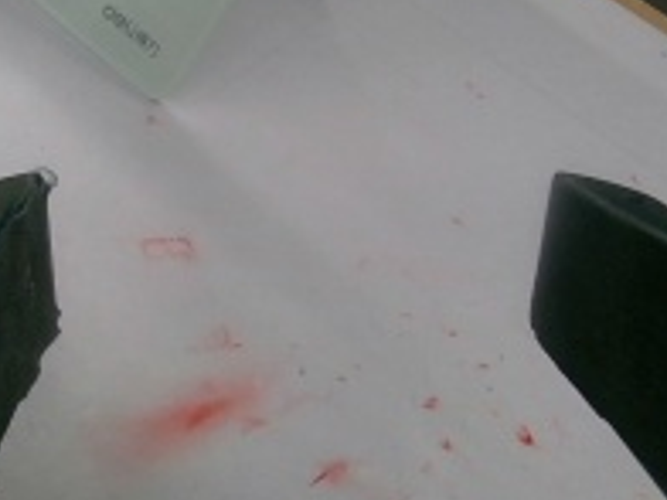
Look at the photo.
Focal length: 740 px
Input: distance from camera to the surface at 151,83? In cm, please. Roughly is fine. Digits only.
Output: 21
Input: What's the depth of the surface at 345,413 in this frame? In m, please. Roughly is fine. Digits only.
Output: 0.18
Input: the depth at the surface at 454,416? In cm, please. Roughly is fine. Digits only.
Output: 19
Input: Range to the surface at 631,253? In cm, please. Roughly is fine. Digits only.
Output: 9
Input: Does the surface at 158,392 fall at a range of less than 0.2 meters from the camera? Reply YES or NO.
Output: YES.
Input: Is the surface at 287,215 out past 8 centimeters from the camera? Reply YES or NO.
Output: YES.
